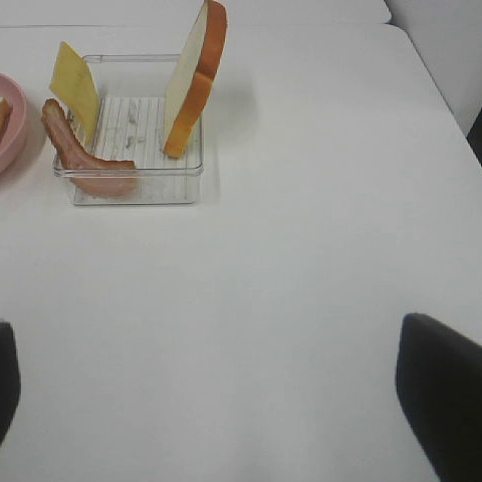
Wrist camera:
Operator: Which way to the bacon strip from the tool tip, left or right? Answer in JSON.
Robot: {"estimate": "left"}
Operator: How far ahead of your fingertips is the bacon strip, counting only the way the gripper faces? Use cm. Answer in JSON.
Robot: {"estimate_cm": 34.7}
Operator: In the gripper frame, how far must I translate up or down so I'm aligned with the bread slice at (196, 69)? Use cm. Answer in JSON. Positive means down.
Robot: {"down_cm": -4.1}
